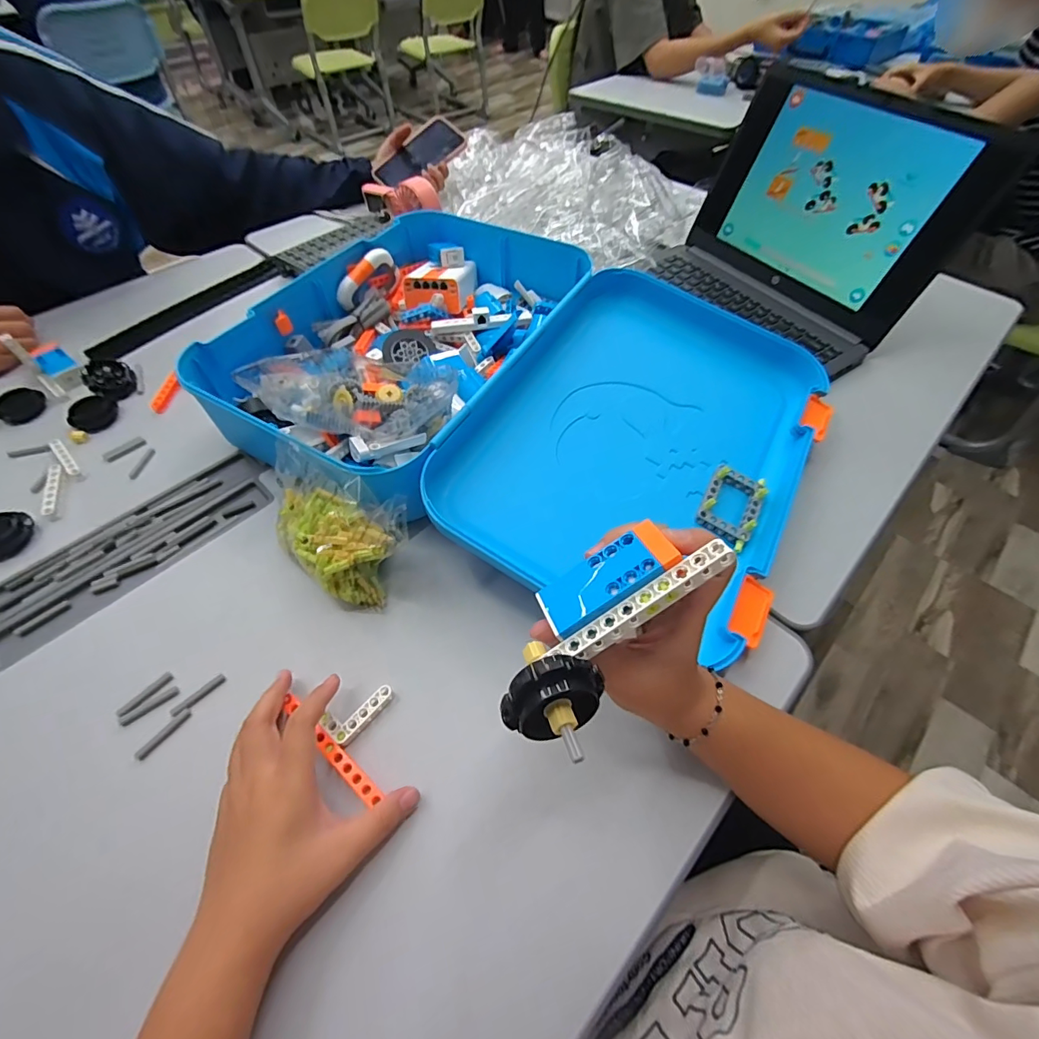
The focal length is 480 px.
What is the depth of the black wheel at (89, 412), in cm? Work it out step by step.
Edges: (67, 414), (118, 414)
Real size ≈ 5.8 cm
Size in the image = 118 - 67 = 51 px
Depth = focal length × real size / size in the image = 480 × 5.8 / 51 = 54.6 cm
